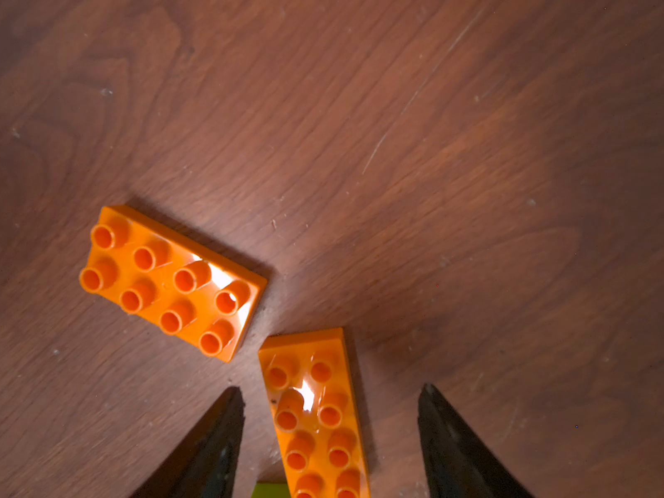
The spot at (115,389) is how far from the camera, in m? 0.127 m
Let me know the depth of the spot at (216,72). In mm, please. 100 mm
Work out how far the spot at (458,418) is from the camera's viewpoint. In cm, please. 7.7 cm
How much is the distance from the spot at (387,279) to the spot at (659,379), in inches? 4.1 in
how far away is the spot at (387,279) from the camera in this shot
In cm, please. 10.6 cm
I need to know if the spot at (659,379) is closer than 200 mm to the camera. yep
